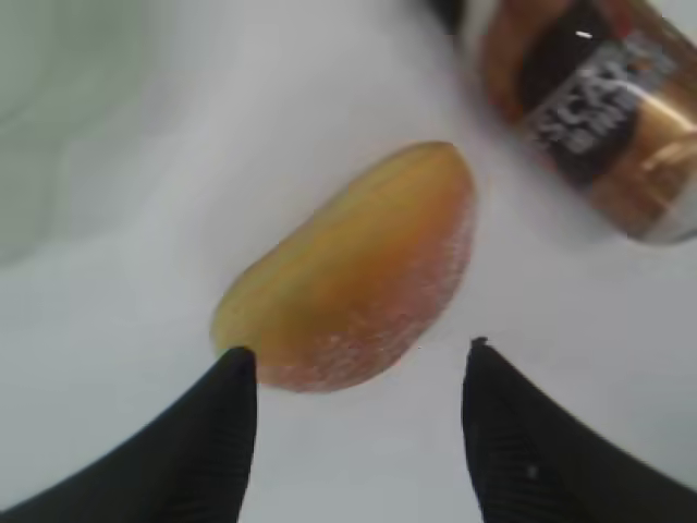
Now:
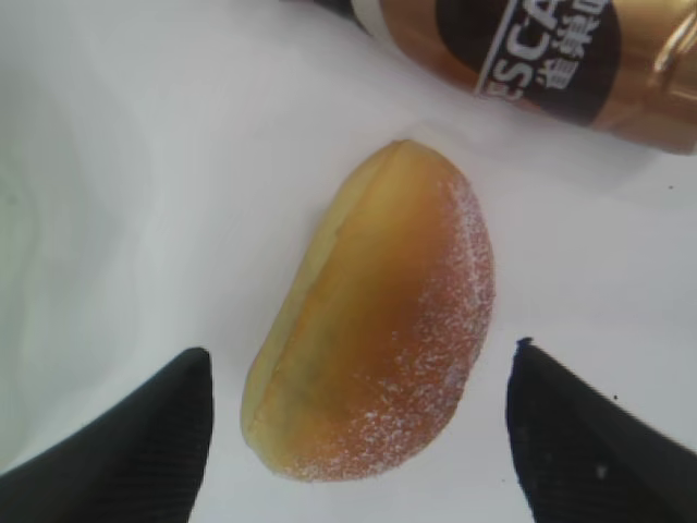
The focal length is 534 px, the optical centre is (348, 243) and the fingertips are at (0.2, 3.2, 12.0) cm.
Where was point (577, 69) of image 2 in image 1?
[595, 144]
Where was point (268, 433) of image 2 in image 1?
[241, 327]
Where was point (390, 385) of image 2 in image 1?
[359, 320]
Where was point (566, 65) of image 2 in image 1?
[588, 138]
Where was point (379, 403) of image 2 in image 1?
[344, 331]
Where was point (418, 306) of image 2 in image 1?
[407, 269]
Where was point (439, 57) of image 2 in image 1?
[501, 91]
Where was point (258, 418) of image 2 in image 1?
[238, 313]
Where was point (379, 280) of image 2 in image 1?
[387, 237]
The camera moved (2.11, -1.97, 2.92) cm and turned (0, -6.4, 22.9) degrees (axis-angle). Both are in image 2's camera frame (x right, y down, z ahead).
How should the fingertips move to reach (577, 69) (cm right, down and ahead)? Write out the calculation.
Same point in image 1: (595, 144)
Lens distortion: small
Corrected for the turn = (595, 144) rotated by (0, 6.4, -22.9) degrees = (607, 33)
Parallax in y = 33 − 69 = -36 px
Pixels from centre = 33 − 243 = -210 px
Depth = (focal length × move down − pixels from centre × move ahead) ÷ parallax = (534 × (-1.97) − (-210) × 2.92) ÷ (-36) = (-1051.98 − (-613.2)) ÷ (-36) = -438.78 ÷ (-36) = 12.2 cm
Right of the camera = (x − centre x) × depth ÷ focal length = (577 − 348) × 12.2 ÷ 534 = 5.2 cm
Down from the camera = (y − centre y) × depth ÷ focal length = (69 − 243) × 12.2 ÷ 534 = -4.0 cm
Offset = (right, down, depth) − fingertips = (5.2, -4.0, 12.2) − (0.2, 3.2, 12.0) = (5.0, -7.2, 0.2) cm
Between the fingers? no
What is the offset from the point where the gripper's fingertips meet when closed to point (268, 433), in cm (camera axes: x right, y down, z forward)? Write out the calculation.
Same point in image 1: (241, 327)
Lens distortion: small
Corrected for the turn = (241, 327) rotated by (0, 6.4, -22.9) degrees = (341, 349)
Parallax in y = 349 − 433 = -84 px
Pixels from centre = 349 − 243 = 106 px
Depth = (focal length × move down − pixels from centre × move ahead) ÷ parallax = (534 × (-1.97) − 106 × 2.92) ÷ (-84) = (-1051.98 − 309.52) ÷ (-84) = -1361.5 ÷ (-84) = 16.2 cm
Right of the camera = (x − centre x) × depth ÷ focal length = (268 − 348) × 16.2 ÷ 534 = -2.4 cm
Down from the camera = (y − centre y) × depth ÷ focal length = (433 − 243) × 16.2 ÷ 534 = 5.8 cm
Offset = (right, down, depth) − fingertips = (-2.4, 5.8, 16.2) − (0.2, 3.2, 12.0) = (-2.6, 2.6, 4.2) cm
Between the fingers? no
